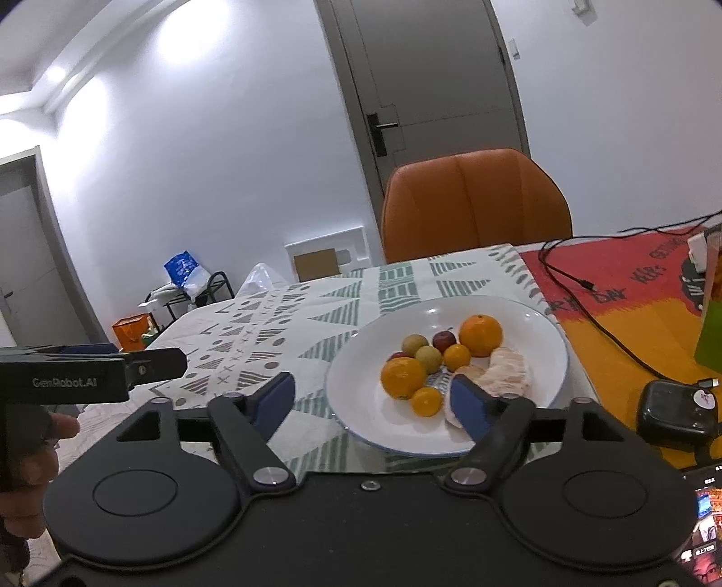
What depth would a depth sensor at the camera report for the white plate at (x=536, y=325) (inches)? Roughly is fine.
11 inches
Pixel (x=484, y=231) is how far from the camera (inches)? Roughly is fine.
32 inches
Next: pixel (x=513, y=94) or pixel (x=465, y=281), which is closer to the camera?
pixel (x=465, y=281)
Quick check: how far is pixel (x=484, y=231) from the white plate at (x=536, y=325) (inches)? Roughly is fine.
23 inches
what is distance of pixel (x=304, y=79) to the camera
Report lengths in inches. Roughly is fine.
58 inches
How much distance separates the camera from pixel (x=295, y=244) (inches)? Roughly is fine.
72 inches
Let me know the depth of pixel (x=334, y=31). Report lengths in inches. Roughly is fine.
52 inches
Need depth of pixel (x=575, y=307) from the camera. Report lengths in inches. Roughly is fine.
14 inches
